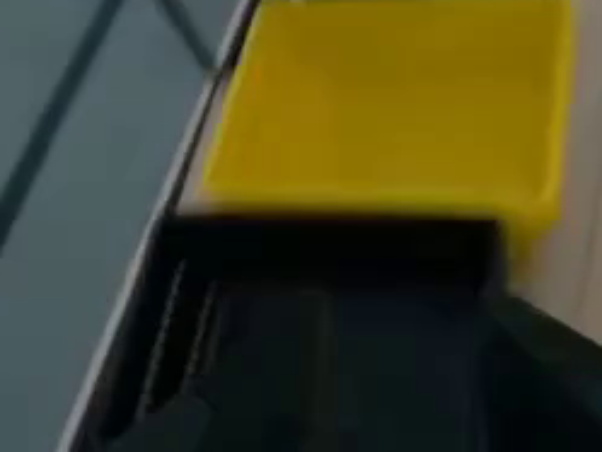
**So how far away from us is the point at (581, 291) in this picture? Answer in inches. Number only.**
15.4

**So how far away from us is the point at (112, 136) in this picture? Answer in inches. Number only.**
68.5

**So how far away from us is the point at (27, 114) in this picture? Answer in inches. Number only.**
73.1

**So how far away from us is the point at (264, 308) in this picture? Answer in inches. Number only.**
14.8

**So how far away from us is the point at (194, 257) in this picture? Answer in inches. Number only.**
14.7

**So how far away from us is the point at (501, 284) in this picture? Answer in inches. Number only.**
11.6

